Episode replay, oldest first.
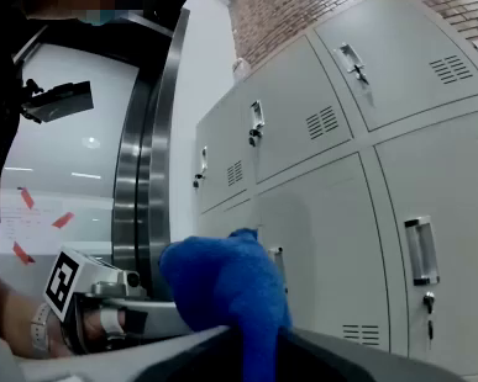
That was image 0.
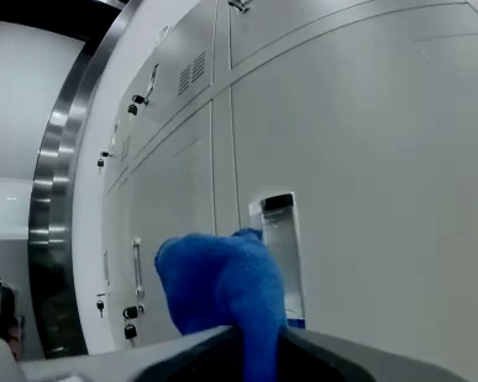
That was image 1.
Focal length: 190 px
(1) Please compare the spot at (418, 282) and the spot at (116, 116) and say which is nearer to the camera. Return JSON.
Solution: {"answer": "spot at (418, 282)"}
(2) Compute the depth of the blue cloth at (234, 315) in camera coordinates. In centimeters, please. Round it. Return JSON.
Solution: {"answer_cm": 9}
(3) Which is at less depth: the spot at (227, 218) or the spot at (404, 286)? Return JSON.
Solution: {"answer": "spot at (404, 286)"}
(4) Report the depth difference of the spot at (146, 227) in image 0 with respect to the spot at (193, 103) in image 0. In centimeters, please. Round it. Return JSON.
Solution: {"answer_cm": -36}
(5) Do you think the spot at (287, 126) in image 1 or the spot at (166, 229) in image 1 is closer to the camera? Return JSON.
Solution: {"answer": "spot at (287, 126) in image 1"}
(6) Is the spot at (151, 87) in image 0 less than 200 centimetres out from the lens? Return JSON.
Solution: {"answer": true}
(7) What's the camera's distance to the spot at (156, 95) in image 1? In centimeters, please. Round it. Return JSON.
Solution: {"answer_cm": 40}
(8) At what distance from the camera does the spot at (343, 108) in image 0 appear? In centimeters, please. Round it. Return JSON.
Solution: {"answer_cm": 36}
